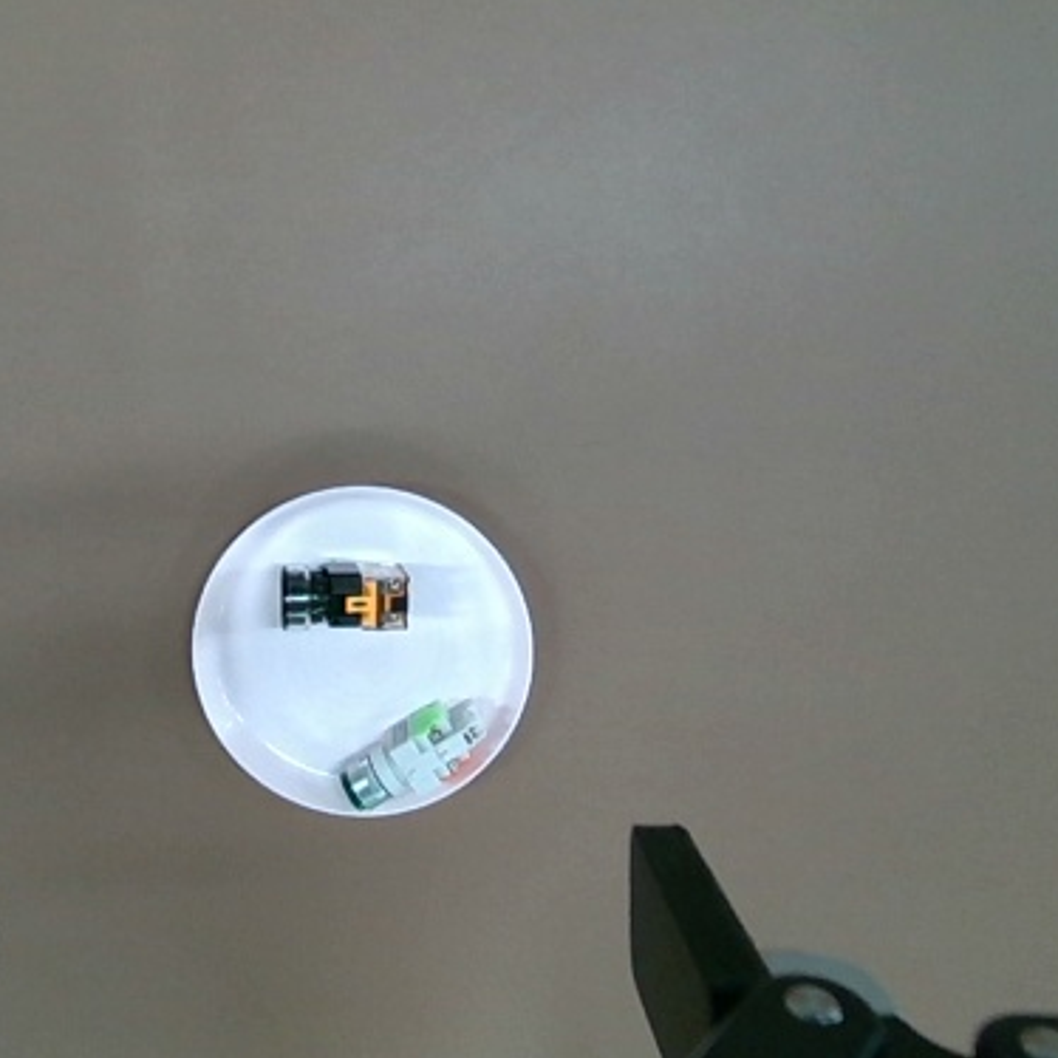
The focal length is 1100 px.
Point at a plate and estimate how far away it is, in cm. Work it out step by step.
Position in the image: (295, 700)
Opposite edges: (193, 652), (530, 652)
Size in pixels = 530 − 193 = 337 px
Actual size ≈ 18.4 cm
Distance from the camera = focal length × actual size ÷ size in pixels = 1100 × 18.4 ÷ 337 = 60.1 cm
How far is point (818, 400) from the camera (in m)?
0.59
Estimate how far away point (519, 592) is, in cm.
59.4
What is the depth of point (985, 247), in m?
0.58
